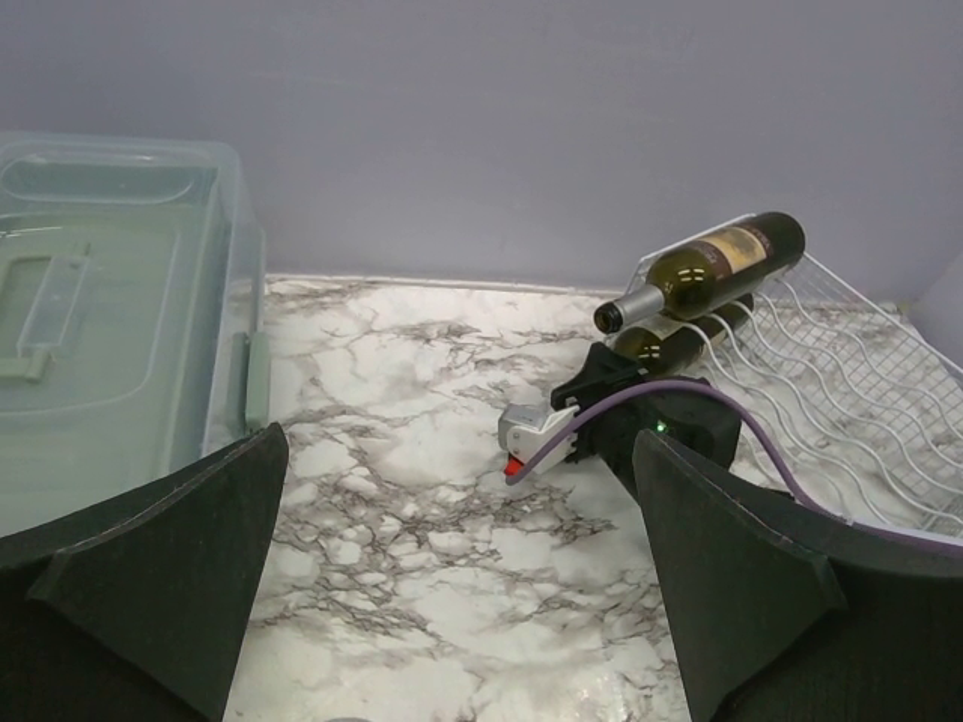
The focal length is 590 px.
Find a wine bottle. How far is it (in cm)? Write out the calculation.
Pixel: (697, 277)
Edge pixels: (683, 245), (714, 307)
Apparent span = sqrt((714 - 683)^2 + (307 - 245)^2) = 69 px
Physical span ≈ 7.0 cm
Depth = focal length * physical span / apparent span = 590 * 7.0 / 69 = 59.9 cm
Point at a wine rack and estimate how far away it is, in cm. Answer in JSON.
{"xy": [853, 397], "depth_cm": 75.2}
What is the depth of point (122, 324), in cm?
37.3
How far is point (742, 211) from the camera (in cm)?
73.6
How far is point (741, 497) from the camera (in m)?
0.10
